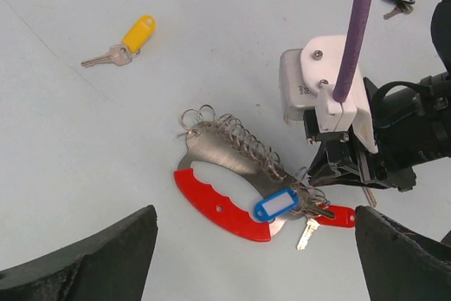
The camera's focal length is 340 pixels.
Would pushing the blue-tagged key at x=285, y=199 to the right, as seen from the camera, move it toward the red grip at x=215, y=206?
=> No.
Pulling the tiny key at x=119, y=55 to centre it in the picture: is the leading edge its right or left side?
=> Right.
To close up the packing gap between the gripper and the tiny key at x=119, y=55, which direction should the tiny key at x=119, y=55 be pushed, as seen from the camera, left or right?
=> Right.
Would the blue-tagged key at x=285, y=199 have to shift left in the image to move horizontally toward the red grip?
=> Yes.
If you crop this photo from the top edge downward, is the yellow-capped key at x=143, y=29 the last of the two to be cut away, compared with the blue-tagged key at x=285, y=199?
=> No.
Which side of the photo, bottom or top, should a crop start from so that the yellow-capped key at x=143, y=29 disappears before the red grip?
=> Top.
